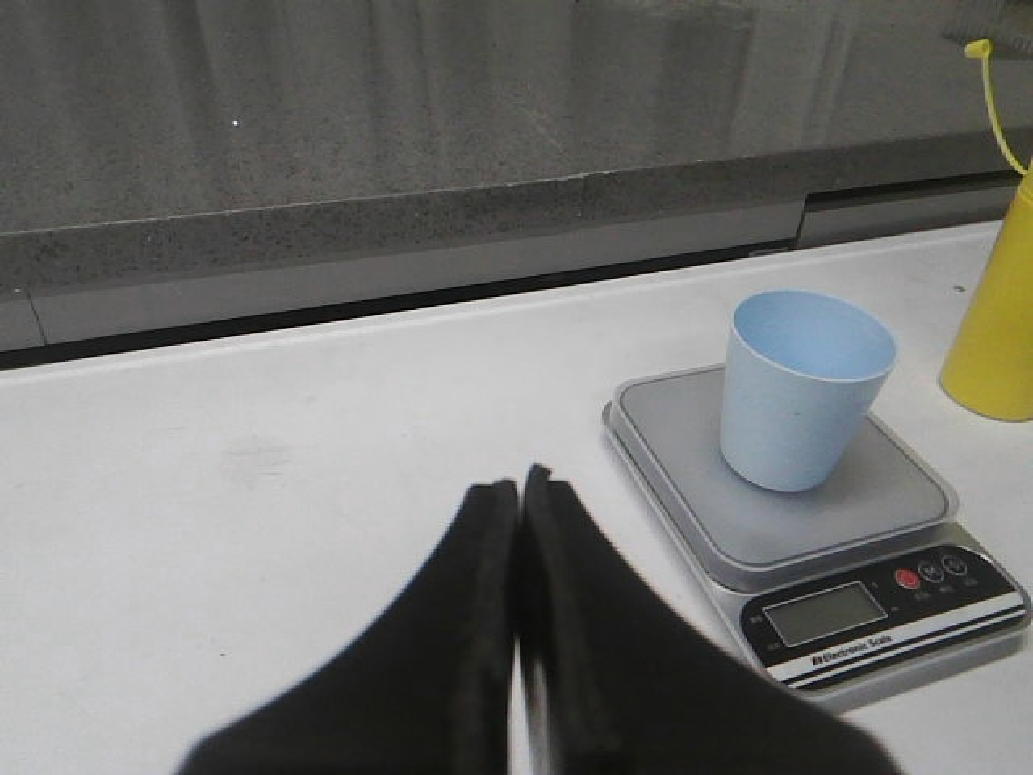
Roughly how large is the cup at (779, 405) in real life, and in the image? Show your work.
True size ≈ 10.3 cm
Edges: (744, 478), (834, 297)
Size in the image = √((834 − 744)² + (478 − 297)²) = 202 px
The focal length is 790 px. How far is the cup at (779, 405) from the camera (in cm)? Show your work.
Depth = focal length × true size ÷ size in the image = 790 × 10.3 ÷ 202 = 40.3 cm
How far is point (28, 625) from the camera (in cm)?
37.0
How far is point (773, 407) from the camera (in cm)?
36.9
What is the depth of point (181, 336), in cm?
56.3
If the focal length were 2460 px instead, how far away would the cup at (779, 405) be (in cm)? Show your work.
Depth = focal length × true size ÷ size in the image = 2460 × 10.3 ÷ 202 = 125.4 cm
